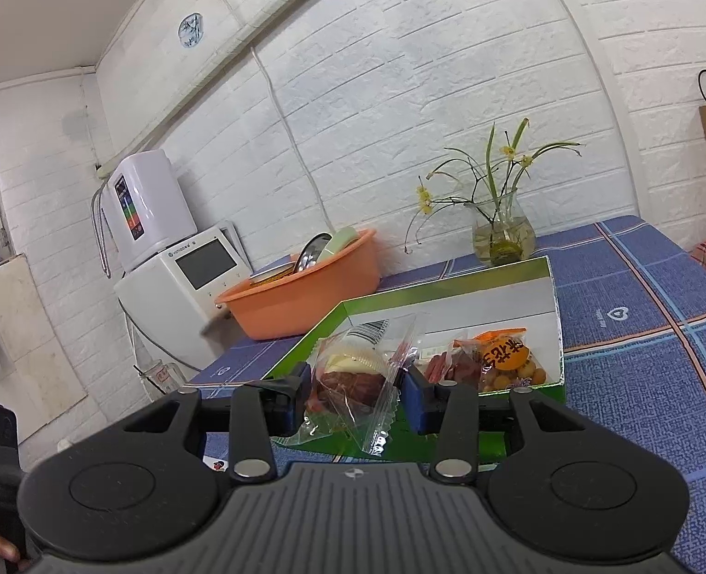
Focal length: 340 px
The point at (150,302) and the point at (134,426): which one is nearer to the camera?
the point at (134,426)

Need depth of the point at (406,123) from the camera. No need to be exact.
approx. 61 cm

Guess how far the point at (504,364) is from the lens. No need to be exact.
approx. 24 cm

How far into the scene is the point at (82,125), counting from the camera? No need to be exact.
approx. 91 cm

